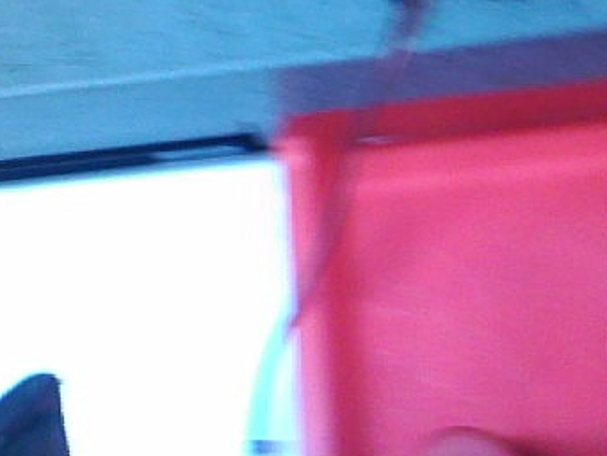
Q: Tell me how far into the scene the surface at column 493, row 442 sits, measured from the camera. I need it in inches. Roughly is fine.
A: 11
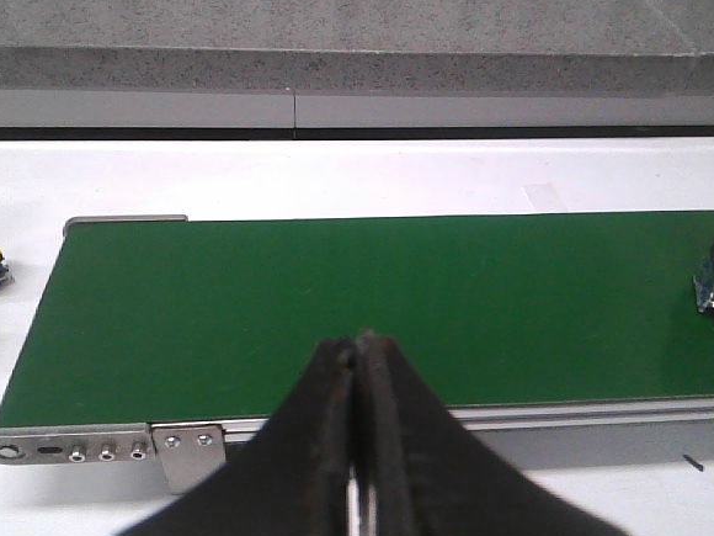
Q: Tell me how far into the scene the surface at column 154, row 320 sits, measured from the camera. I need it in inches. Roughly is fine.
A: 14
